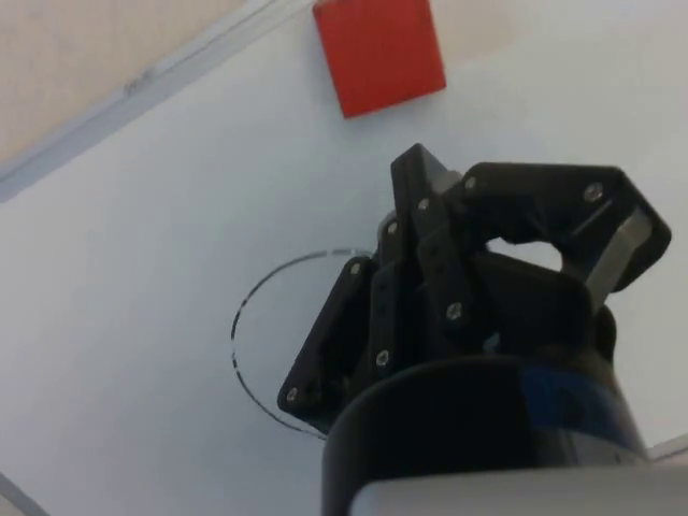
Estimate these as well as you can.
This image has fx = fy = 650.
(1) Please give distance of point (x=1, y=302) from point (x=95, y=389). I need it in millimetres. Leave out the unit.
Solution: 85
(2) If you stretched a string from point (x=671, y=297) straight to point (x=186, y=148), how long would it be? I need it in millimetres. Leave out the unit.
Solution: 299
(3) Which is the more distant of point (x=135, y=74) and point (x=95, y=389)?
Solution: point (x=95, y=389)
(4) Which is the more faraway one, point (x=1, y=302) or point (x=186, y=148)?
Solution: point (x=1, y=302)
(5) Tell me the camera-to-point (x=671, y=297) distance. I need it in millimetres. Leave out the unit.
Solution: 396
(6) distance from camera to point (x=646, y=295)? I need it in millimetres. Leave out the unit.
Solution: 397
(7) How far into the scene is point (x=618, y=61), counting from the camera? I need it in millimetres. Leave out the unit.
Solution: 331
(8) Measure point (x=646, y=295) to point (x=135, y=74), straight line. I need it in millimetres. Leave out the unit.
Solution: 319
